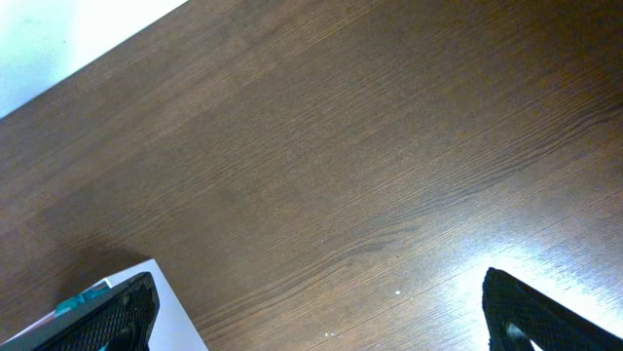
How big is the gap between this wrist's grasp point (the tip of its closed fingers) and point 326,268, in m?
0.326

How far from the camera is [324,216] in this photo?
1.345 ft

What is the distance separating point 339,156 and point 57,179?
39.7 centimetres

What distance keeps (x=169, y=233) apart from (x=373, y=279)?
0.277 meters

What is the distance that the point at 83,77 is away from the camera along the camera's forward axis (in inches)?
17.48

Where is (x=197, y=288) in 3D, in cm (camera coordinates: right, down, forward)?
(-14.9, 15.2, 42.1)

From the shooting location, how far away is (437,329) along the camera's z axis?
395 mm

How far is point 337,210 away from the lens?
409mm

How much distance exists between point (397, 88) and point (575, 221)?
0.274 metres

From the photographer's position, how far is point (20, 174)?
0.448m

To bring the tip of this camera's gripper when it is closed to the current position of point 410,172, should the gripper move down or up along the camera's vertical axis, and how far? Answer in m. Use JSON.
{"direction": "up", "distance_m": 0.038}

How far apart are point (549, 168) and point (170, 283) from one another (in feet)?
1.676

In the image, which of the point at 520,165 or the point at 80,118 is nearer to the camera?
the point at 520,165

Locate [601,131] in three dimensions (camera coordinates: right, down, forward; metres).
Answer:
(0.360, -0.053, 0.386)

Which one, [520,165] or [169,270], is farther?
[169,270]

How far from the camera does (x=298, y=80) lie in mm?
419

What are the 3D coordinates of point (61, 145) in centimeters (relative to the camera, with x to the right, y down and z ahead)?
(-35.0, -4.1, 44.4)

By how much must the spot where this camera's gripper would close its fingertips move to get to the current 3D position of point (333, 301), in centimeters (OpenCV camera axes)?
(3.2, 12.9, 31.1)

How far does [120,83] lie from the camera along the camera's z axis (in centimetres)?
43.9

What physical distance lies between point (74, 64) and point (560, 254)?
0.687m

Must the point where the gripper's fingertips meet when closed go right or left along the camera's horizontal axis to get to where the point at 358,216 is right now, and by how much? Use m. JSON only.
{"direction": "right", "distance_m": 0.064}

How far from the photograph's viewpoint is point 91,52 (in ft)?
1.417

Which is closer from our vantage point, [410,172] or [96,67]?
[410,172]

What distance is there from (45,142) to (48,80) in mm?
88

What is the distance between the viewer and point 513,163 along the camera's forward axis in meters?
0.393
